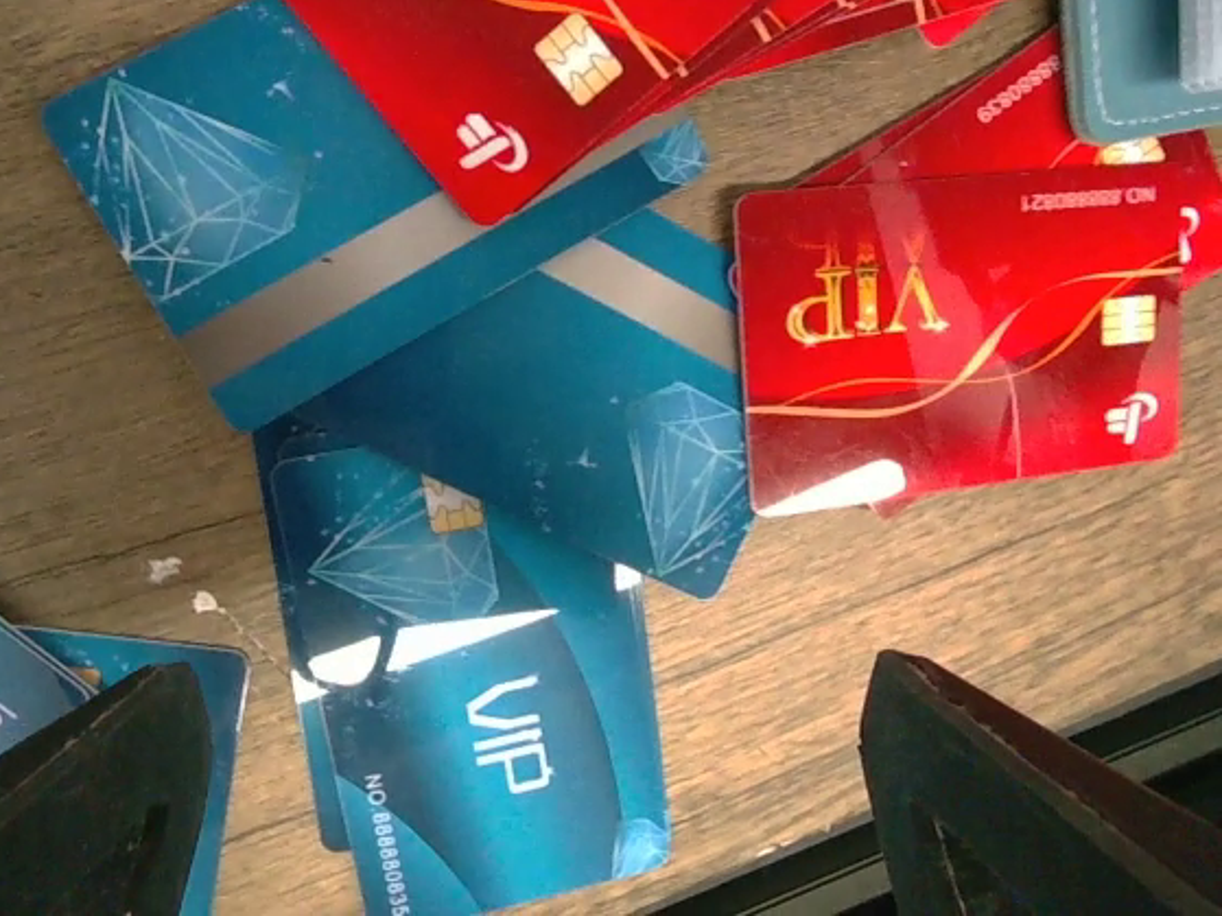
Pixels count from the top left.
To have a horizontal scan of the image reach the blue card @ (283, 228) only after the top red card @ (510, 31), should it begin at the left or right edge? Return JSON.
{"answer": "right"}
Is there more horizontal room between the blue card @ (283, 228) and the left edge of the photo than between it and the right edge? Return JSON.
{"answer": "no"}
